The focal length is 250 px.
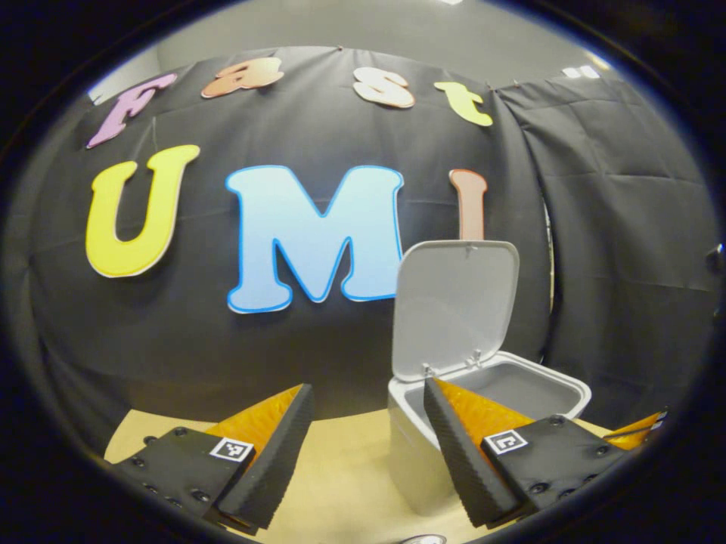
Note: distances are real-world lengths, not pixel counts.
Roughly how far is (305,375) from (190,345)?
10.19 inches

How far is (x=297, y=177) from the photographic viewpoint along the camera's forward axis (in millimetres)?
469

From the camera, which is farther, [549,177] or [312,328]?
[549,177]

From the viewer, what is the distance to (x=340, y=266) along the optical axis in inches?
19.62

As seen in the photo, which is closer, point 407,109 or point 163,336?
point 163,336

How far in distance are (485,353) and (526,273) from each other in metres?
0.564

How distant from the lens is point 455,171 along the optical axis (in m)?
0.624

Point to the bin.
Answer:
[560,389]

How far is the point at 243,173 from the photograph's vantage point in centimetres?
43.6

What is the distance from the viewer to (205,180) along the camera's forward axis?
0.411 metres

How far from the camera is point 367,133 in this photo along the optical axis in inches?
21.37

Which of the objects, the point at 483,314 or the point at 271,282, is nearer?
the point at 483,314

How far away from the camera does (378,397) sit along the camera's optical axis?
1.715 feet

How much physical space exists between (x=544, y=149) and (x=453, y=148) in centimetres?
51.8

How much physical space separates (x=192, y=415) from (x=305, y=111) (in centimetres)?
92.1

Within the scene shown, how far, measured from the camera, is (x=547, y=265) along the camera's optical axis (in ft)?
2.462

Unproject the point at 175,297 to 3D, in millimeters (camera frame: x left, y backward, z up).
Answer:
(383, -384, -56)

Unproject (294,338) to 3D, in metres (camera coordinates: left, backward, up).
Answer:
(0.140, -0.463, -0.153)
